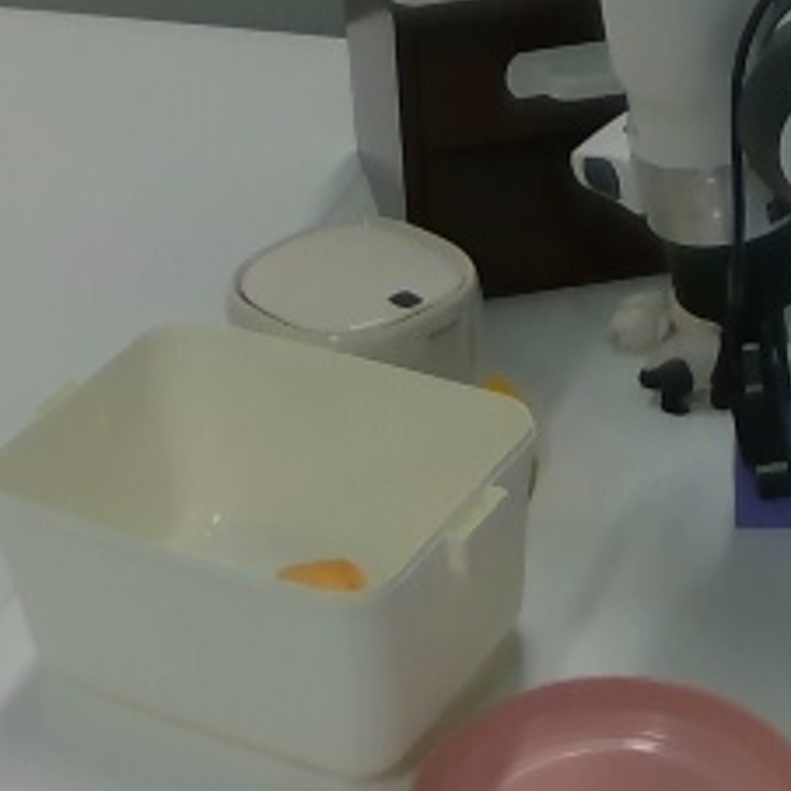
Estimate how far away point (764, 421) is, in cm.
111.7
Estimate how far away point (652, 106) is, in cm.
103.5
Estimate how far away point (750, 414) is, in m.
1.114
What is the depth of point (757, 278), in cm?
109.4
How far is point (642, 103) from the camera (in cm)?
104.0
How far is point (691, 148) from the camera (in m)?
1.039
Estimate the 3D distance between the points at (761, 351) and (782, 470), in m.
0.077
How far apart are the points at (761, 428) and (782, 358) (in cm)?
4.6
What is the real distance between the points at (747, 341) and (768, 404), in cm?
3.7
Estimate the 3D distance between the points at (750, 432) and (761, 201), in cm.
12.9
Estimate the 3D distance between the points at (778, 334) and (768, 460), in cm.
6.7
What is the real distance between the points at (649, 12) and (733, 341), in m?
0.199
